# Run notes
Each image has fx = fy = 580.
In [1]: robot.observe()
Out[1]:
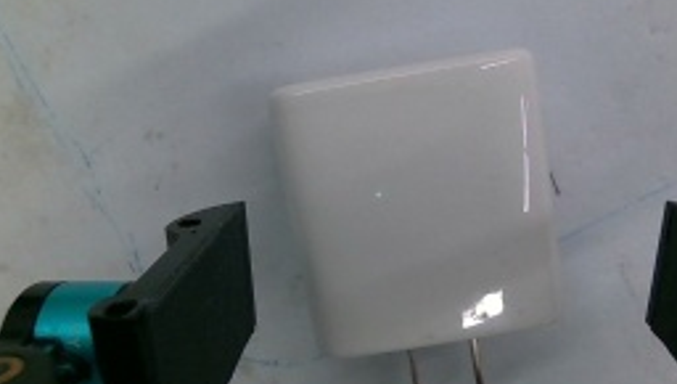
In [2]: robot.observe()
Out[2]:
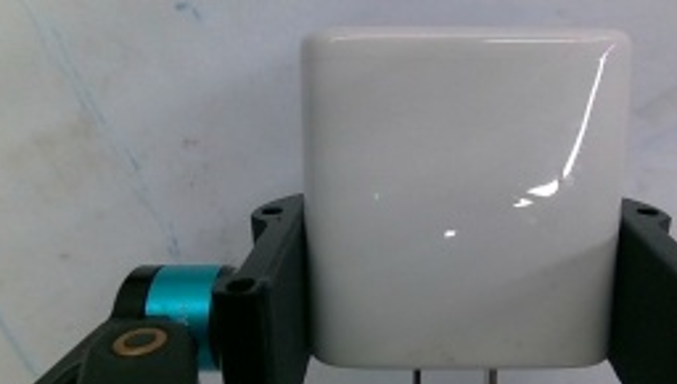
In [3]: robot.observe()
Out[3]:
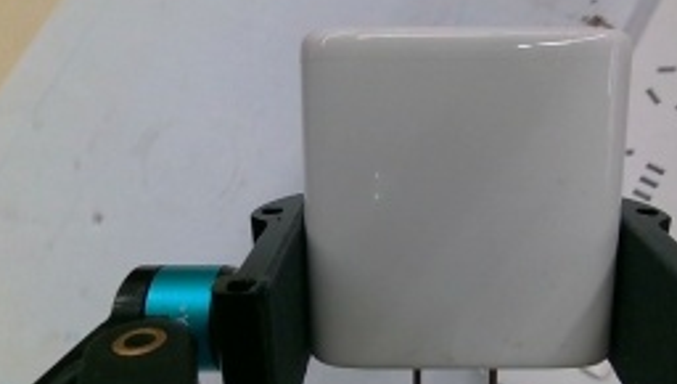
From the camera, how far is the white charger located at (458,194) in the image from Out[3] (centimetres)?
8.9 cm
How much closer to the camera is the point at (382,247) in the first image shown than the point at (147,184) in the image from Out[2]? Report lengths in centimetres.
5.4 cm
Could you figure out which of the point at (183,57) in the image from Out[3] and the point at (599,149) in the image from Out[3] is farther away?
the point at (183,57) in the image from Out[3]
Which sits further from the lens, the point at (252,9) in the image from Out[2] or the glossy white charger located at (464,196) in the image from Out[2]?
the point at (252,9) in the image from Out[2]
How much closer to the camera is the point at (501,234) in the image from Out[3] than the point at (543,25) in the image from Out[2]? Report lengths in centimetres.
6.1 cm
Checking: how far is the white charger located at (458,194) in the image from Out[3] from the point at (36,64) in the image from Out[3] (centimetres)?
31.3 cm
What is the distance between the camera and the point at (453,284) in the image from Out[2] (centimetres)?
8.9 cm
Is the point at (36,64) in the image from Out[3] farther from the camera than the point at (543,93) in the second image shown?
yes
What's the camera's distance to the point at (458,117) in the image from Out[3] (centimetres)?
8.7 cm
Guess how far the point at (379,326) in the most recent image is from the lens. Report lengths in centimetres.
9.3 cm
